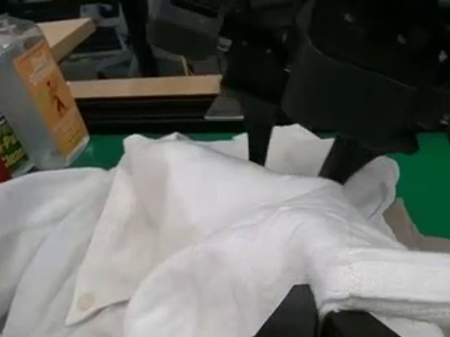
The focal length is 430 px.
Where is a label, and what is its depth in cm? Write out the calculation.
Position in the image: (36, 65)
Endpoints: (28, 50), (76, 146)
Size in the image = sqrt((76 - 28)**2 + (146 - 50)**2) = 107 px
Real size ~ 11.4 cm
Depth = focal length * real size / size in the image = 430 * 11.4 / 107 = 45.8 cm
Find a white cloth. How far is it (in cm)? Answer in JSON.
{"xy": [91, 241], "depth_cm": 24.3}
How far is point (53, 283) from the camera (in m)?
0.230
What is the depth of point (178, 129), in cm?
53.2
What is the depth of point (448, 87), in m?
0.142
